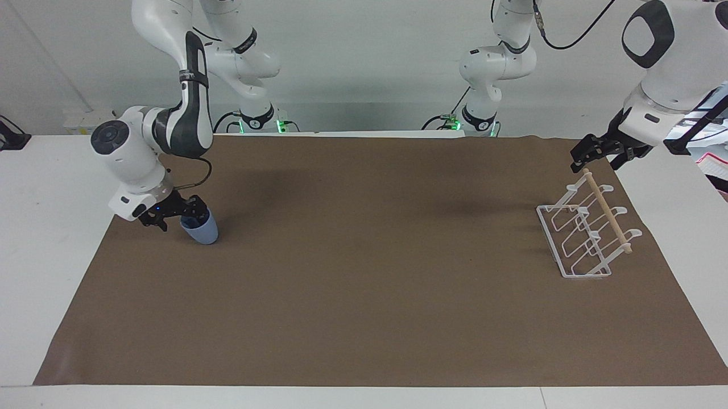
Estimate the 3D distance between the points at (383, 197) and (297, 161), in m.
0.317
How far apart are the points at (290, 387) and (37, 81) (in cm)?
195.0
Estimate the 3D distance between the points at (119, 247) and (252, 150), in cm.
48.4
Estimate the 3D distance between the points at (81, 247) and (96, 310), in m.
0.211
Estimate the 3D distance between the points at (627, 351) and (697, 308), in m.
0.257
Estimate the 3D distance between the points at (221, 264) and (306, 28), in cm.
112.5
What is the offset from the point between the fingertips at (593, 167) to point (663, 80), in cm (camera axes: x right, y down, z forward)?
-3.3, -11.3, -21.6
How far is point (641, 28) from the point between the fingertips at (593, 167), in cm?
29.0
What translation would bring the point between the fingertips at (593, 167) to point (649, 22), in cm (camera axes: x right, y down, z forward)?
-5.5, -20.4, -21.5
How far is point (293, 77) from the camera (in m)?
1.746
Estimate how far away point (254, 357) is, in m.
0.814
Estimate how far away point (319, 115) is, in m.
1.949
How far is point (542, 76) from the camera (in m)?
1.796
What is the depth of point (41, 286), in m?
0.903
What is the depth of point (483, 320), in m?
0.874
